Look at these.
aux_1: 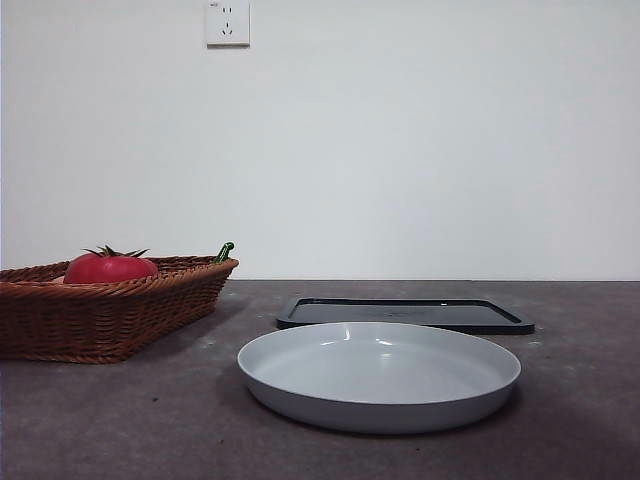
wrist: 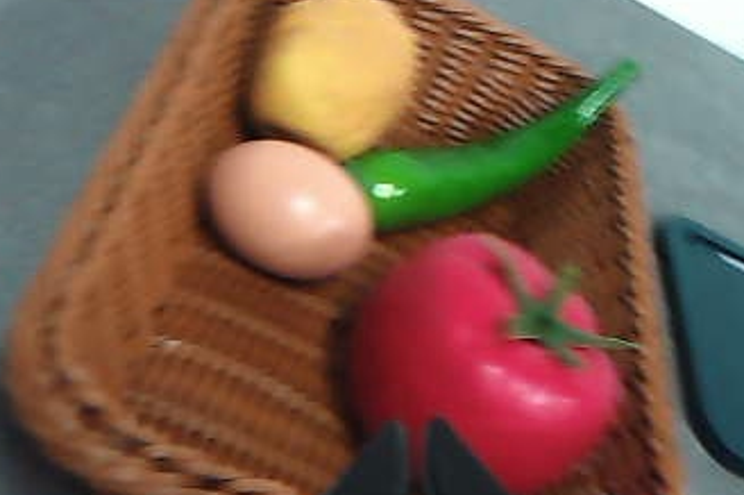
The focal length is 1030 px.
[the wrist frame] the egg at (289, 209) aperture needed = 58 millimetres
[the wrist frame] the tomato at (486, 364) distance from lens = 288 millimetres
